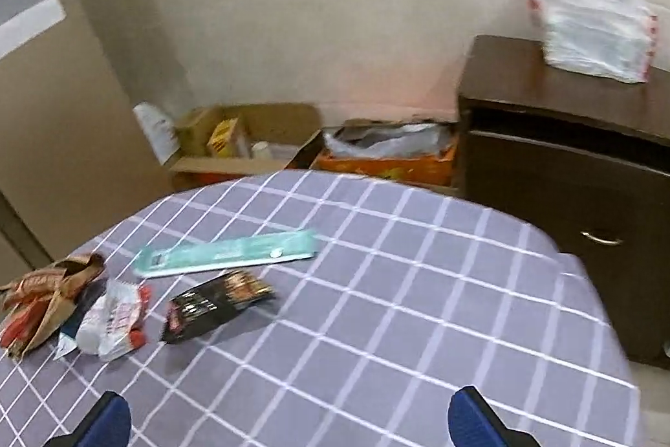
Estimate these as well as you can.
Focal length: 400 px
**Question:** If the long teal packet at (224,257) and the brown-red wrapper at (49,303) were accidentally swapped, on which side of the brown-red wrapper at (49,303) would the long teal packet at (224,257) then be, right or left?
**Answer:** left

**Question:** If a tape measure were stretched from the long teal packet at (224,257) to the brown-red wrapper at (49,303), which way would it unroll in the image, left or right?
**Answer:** left

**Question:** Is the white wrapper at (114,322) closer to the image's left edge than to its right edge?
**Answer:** yes

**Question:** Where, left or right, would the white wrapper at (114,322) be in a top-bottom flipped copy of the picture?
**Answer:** left

